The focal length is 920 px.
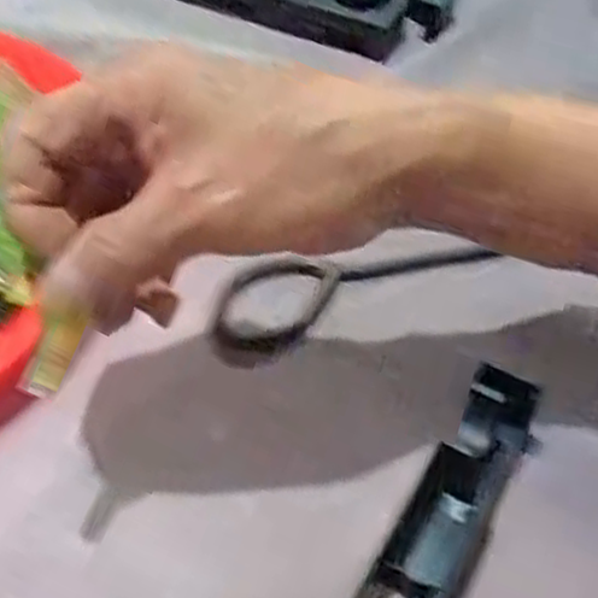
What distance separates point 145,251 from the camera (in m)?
0.257

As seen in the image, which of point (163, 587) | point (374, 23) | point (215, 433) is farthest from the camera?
point (374, 23)

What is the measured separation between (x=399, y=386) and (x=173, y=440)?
89 millimetres

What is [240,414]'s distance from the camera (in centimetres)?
35.4

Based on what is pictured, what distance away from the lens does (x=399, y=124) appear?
0.846 ft

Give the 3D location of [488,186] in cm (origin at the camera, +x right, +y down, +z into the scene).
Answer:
(5.7, -3.4, 27.5)

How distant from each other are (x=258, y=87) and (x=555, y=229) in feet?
0.341

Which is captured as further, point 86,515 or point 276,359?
point 276,359

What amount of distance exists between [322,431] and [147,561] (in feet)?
0.256

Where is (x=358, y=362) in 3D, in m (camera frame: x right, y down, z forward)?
(0.024, 0.025, 0.368)

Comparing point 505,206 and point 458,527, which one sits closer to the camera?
point 505,206

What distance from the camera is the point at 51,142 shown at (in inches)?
10.56

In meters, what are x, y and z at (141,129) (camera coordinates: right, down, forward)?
(-0.045, -0.049, 0.264)

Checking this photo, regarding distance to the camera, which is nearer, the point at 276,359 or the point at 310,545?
the point at 310,545

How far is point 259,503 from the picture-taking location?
33.0 cm

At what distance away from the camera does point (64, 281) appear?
0.271 m

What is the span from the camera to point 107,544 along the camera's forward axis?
0.323 meters

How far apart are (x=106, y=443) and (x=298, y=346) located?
0.082 metres

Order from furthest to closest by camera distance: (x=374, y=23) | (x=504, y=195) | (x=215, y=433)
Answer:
1. (x=374, y=23)
2. (x=215, y=433)
3. (x=504, y=195)

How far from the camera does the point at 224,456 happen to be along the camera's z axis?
34.5 cm

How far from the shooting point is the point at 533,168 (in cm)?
27.5

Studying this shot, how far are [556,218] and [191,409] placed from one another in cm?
15.4

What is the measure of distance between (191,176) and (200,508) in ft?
0.438
